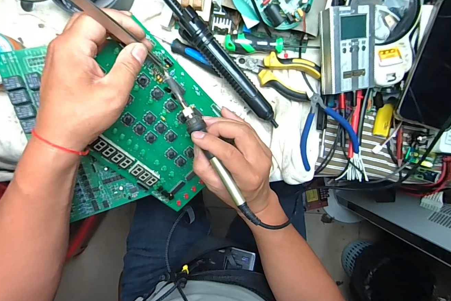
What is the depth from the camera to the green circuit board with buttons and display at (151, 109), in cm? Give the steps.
Opposite edges: (148, 31), (148, 194)
Physical span parallel to the image plane ≈ 21.4 cm
Span in the image = 194 - 31 = 163 px
Focal length ≈ 260 px
Distance from the camera = focal length · physical span / span in the image = 260 · 21.4 / 163 = 34.1 cm
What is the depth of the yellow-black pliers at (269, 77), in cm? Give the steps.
Opposite edges: (234, 60), (305, 92)
Physical span parallel to the image plane ≈ 10.7 cm
Span in the image = √((305 - 234)² + (92 - 60)²) = 78 px
Distance from the camera = focal length · physical span / span in the image = 260 · 10.7 / 78 = 35.7 cm
